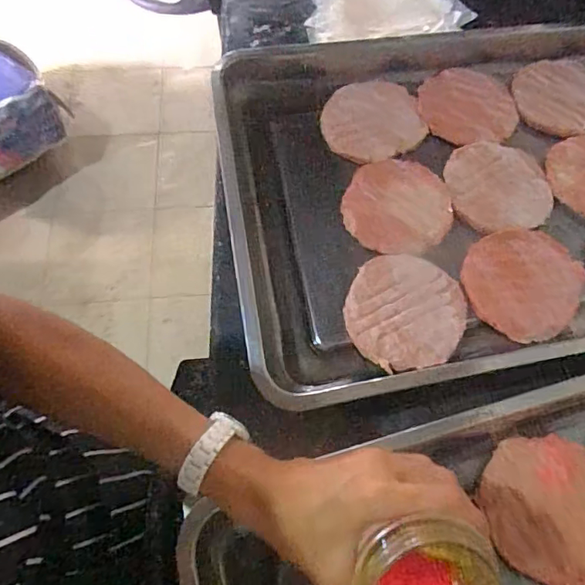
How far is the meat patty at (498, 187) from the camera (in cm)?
54.9
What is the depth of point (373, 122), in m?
0.57
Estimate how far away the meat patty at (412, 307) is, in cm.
48.1
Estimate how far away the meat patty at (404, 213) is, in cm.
53.2
